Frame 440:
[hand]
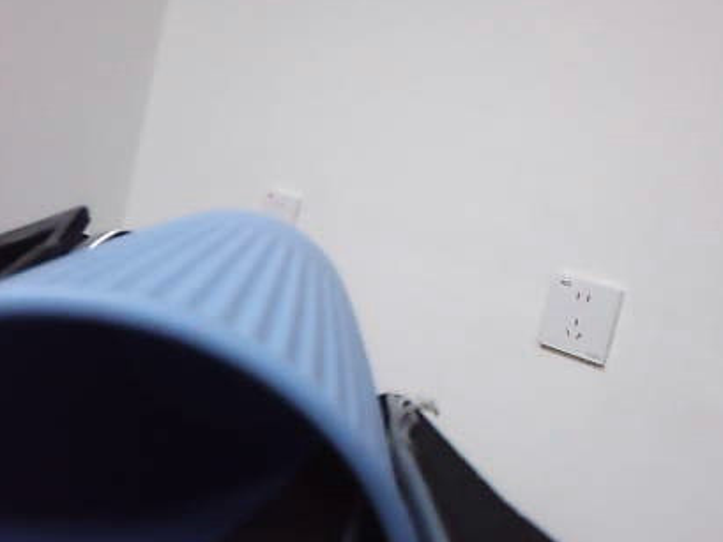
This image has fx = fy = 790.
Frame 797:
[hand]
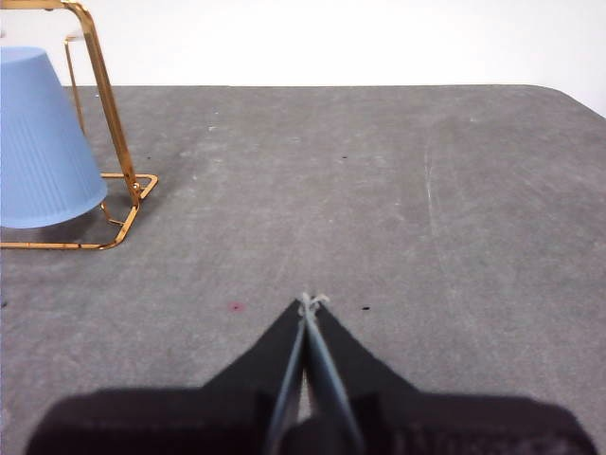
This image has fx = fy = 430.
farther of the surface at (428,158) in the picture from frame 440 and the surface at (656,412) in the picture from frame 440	the surface at (428,158) in the picture from frame 440
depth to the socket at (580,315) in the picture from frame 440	89 centimetres
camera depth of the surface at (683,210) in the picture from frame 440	82 centimetres
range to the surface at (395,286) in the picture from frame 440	104 centimetres
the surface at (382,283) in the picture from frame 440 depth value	105 centimetres
